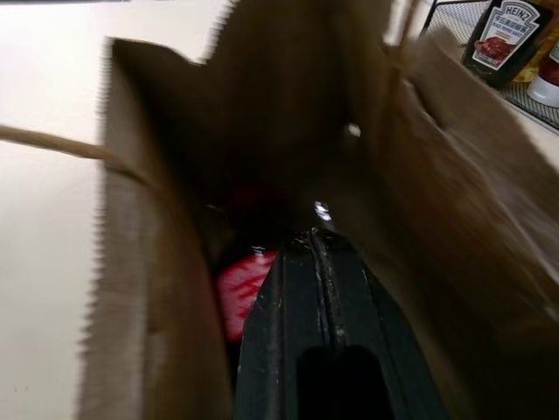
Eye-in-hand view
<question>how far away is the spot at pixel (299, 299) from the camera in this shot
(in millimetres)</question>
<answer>64 mm</answer>
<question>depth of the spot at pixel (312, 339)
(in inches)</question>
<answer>2.3 in</answer>
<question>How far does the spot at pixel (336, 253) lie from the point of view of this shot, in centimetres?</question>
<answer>7.5 cm</answer>
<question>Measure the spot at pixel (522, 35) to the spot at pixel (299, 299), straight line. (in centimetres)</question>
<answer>46.2 cm</answer>
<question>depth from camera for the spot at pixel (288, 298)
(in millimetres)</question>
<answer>64 mm</answer>
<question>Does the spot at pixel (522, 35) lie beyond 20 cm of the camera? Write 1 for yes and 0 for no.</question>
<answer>1</answer>
